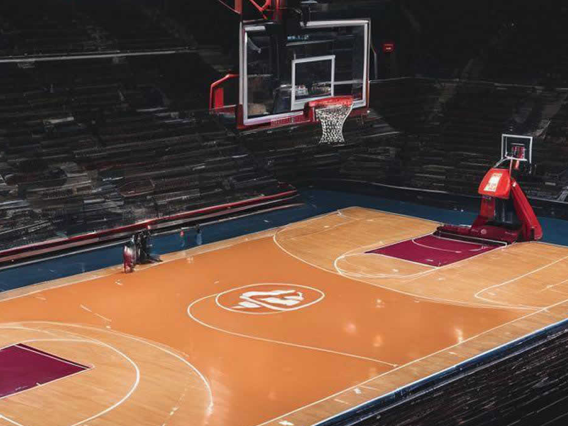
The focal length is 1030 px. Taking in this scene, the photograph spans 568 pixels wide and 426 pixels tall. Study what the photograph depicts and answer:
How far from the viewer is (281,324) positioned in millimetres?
15380

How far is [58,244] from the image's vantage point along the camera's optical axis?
19.9 m

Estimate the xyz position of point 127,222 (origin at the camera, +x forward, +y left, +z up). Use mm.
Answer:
(21432, 3266, -192)

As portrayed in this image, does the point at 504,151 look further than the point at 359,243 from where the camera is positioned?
Yes

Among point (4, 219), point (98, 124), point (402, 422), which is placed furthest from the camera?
point (98, 124)

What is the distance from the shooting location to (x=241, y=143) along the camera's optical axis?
25.2m

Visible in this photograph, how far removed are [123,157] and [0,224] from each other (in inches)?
160

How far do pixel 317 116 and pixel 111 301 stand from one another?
648 centimetres

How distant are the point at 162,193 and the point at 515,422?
52.7 feet

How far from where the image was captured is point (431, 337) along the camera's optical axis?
14756 millimetres

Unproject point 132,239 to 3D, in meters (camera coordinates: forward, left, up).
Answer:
(18.54, 2.73, -0.47)

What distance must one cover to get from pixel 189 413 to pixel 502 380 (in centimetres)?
395

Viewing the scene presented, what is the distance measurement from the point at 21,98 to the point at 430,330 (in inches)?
480

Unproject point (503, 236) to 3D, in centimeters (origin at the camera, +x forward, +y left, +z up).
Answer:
(2022, -433, -46)

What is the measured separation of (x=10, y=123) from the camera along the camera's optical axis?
73.5ft

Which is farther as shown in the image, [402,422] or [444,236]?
[444,236]

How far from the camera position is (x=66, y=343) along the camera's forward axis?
1464cm

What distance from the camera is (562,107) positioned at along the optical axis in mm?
26216

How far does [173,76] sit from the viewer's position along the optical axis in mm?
25640

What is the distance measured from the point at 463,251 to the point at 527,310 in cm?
393

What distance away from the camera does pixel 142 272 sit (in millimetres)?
18303

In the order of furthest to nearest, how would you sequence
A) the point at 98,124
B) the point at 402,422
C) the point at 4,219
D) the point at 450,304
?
the point at 98,124, the point at 4,219, the point at 450,304, the point at 402,422

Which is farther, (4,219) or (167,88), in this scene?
(167,88)
